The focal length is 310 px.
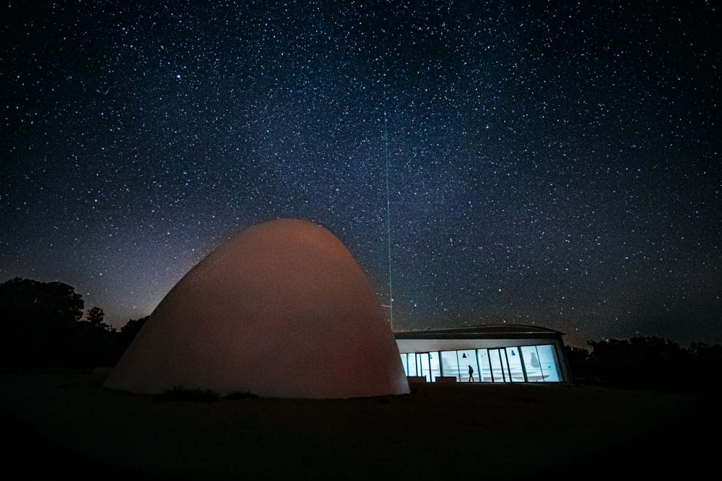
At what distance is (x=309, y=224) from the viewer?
1402 cm

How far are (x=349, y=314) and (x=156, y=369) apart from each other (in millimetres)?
6177

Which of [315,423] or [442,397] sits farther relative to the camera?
[442,397]

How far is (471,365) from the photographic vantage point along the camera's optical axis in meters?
25.3

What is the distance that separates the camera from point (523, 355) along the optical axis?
23.7 meters

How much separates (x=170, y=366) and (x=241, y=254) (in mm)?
4210

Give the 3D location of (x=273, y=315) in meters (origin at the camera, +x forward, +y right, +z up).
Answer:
(9.91, -2.80, -2.42)

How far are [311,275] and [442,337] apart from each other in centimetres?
1883

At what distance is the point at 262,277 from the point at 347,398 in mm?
4818

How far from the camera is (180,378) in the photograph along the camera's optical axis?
899cm

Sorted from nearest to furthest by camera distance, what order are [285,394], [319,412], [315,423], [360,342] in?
[315,423], [319,412], [285,394], [360,342]

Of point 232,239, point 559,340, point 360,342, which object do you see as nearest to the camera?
point 360,342

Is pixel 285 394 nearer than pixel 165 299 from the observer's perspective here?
Yes

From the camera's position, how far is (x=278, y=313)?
32.7 ft

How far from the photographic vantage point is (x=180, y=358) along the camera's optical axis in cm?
935

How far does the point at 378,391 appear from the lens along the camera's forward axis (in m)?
10.0

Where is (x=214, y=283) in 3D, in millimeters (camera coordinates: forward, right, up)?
(10891, -5170, -1506)

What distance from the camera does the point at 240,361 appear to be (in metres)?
9.12

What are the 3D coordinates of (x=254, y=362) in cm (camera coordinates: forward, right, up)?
(914, -316, -362)

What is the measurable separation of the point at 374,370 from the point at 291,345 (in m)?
2.93

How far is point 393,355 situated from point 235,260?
6.87 meters

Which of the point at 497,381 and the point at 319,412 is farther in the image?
the point at 497,381

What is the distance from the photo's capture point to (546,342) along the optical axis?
77.9ft
